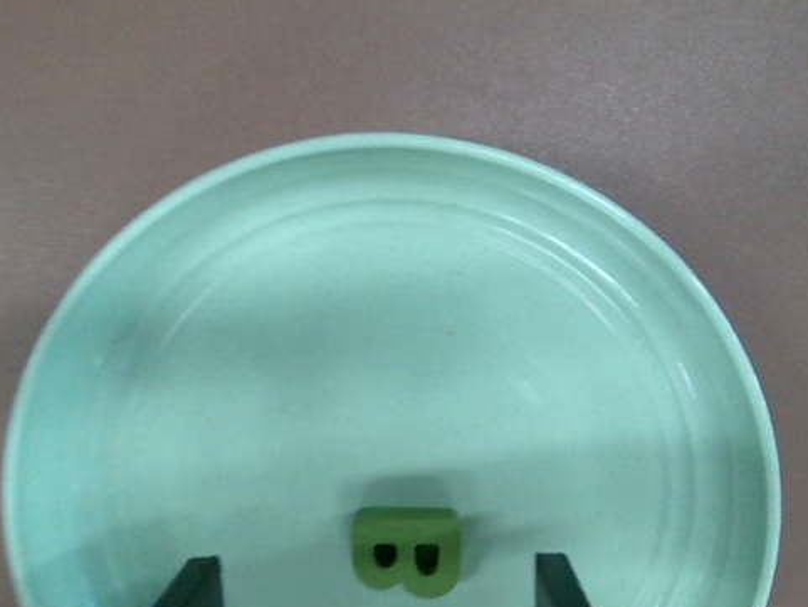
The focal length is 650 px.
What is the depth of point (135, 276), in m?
0.164
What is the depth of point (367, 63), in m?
0.172
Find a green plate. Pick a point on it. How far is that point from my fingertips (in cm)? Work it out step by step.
Where the fingertips would meet: at (377, 575), depth ≈ 16.4 cm
Green plate: at (346, 323), depth ≈ 17.9 cm
Forward = object depth − fingertip depth = 17.9 − 16.4 = 1.5 cm
Right of the fingertips ≈ -0.9 cm
Down from the fingertips ≈ -6.4 cm
Straight-line distance = √(forward² + right² + down²) = √(1.5² + (-0.9)² + (-6.4)²) = 6.6 cm
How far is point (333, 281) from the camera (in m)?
0.177
